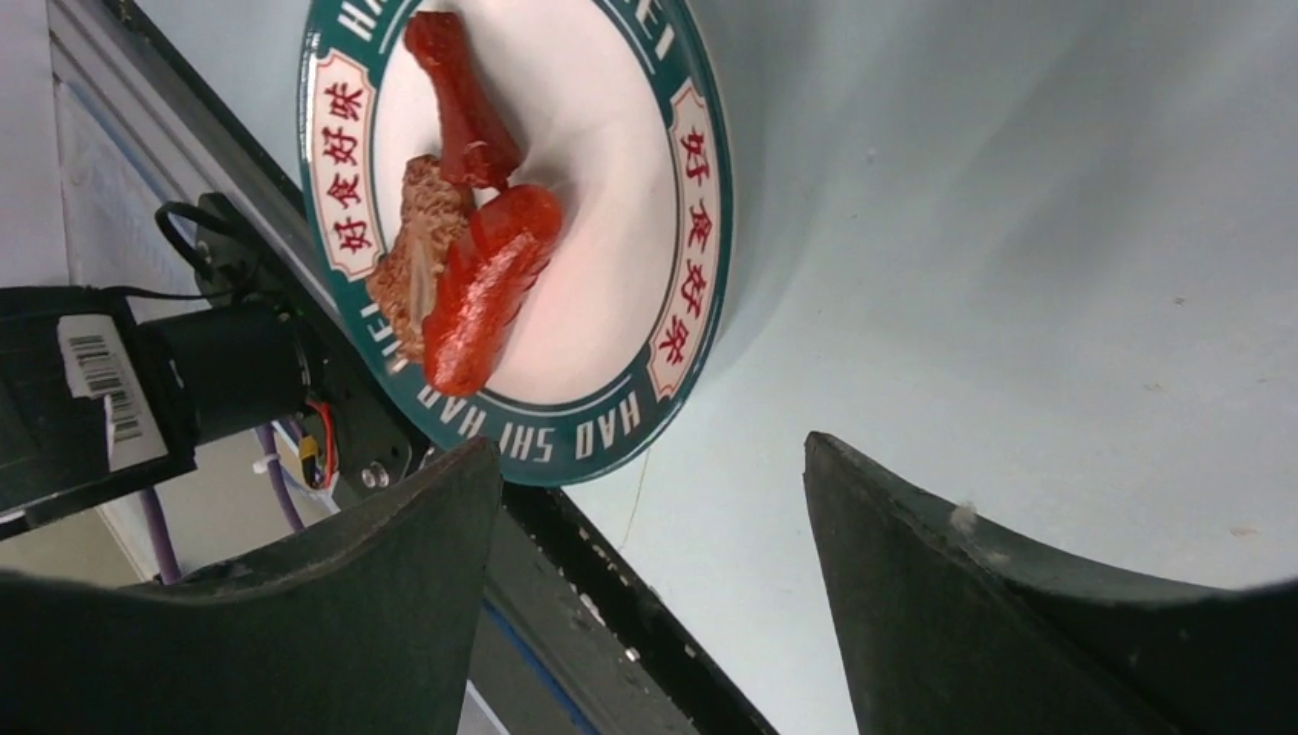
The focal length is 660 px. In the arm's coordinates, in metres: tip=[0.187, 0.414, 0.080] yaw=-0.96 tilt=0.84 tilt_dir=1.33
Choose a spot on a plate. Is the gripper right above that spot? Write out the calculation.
Plate: at (593, 65)
Where the gripper would land: (774, 381)
Gap right in the picture ≈ -0.058 m
Gap up in the picture ≈ 0.090 m
Picture right, in the arm's axes = (cos(yaw), sin(yaw)) = (cos(-0.96), sin(-0.96)) = (0.574, -0.819)
Picture up, in the arm's axes = (-sin(yaw), cos(yaw)) = (0.819, 0.574)
Move = gap right * picture right + gap up * picture up = -0.058 * (0.574, -0.819) + 0.090 * (0.819, 0.574) = (0.040, 0.099) m
Target = tip + move = (0.187, 0.414) + (0.040, 0.099) = (0.227, 0.513) m
Distance to move = sqrt(0.040^2 + 0.099^2) = 0.107 m
Lined up (within 0.02 m)? 0.107 >= 0.02, so no
